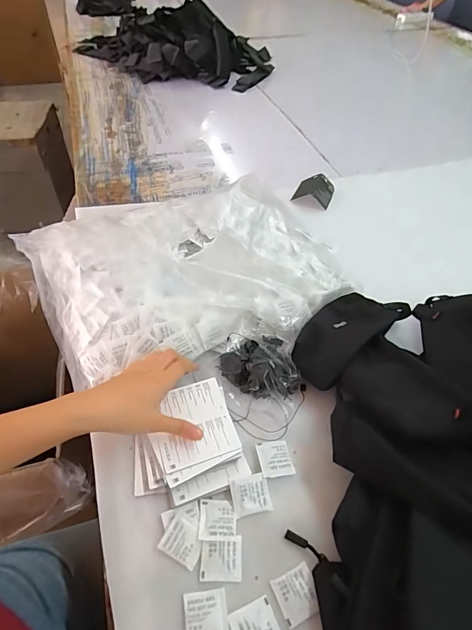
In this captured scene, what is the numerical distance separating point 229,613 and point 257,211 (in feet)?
1.926

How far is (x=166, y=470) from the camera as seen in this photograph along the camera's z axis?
0.418 meters

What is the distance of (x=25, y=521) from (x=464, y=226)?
1.022 metres

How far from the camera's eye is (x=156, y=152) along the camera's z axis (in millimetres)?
960

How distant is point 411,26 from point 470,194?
76.11 inches

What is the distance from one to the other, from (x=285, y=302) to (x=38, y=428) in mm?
366

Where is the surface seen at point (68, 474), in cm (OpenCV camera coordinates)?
(-27.9, 26.7, 63.0)

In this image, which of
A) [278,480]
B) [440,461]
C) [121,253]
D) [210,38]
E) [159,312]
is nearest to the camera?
[440,461]

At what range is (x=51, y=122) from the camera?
1779mm

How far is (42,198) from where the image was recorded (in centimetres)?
182.8

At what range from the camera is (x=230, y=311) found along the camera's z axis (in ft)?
1.752

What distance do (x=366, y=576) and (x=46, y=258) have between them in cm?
58.9

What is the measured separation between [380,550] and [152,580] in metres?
0.220

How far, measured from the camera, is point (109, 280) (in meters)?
0.545

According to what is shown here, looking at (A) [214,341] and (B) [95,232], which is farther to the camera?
(B) [95,232]

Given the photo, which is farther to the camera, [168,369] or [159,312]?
[159,312]

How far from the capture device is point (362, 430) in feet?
1.325

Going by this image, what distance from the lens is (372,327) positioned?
52.3cm

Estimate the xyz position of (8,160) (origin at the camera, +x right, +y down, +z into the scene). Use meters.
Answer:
(-0.977, -0.663, 1.624)

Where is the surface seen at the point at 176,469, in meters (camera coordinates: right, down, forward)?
(-0.066, 0.171, 0.417)

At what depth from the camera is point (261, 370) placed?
0.494m

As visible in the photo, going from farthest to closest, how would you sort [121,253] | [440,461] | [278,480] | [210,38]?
[210,38]
[121,253]
[278,480]
[440,461]

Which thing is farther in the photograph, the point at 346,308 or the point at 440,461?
the point at 346,308
